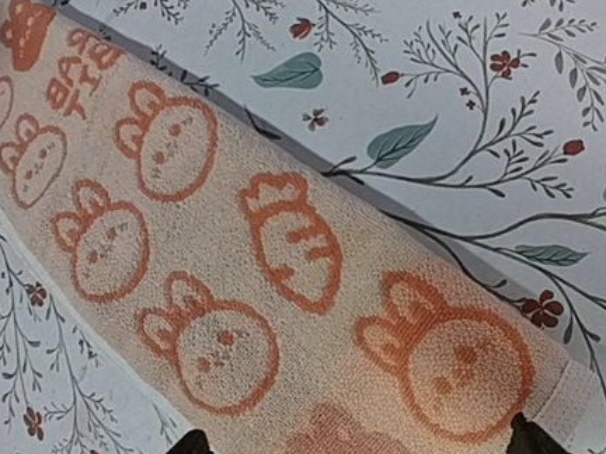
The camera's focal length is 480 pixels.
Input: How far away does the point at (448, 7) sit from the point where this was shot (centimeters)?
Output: about 19.7 centimeters
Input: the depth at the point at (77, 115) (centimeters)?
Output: about 23.7 centimeters
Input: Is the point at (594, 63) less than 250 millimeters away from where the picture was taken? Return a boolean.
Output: true
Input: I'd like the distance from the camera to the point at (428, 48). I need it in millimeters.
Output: about 197 millimeters
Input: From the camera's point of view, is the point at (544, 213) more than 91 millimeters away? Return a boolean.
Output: true
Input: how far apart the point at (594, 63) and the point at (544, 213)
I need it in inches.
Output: about 2.9 inches
